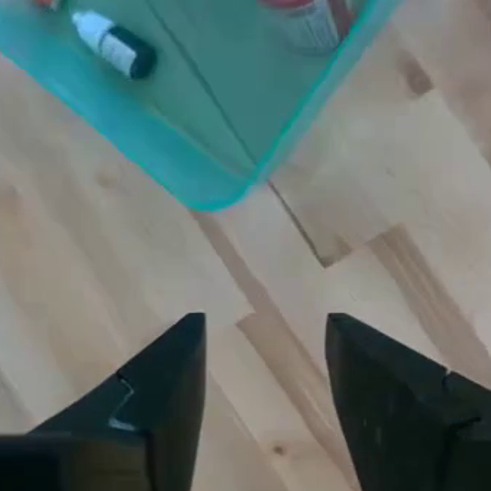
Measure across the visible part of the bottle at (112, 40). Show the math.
Actual size: about 1.8 cm
Edge pixels: (101, 57), (122, 27)
Size in pixels = sqrt((122 - 101)^2 + (57 - 27)^2) = 37 px
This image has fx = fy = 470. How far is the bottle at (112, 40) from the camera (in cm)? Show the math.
Distance = focal length * actual size / size in pixels = 470 * 1.8 / 37 = 22.9 cm
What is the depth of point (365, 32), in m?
0.211
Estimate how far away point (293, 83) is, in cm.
22.8
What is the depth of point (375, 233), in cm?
22.9
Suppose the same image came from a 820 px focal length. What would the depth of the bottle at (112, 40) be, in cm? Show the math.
Distance = focal length * actual size / size in pixels = 820 * 1.8 / 37 = 39.9 cm
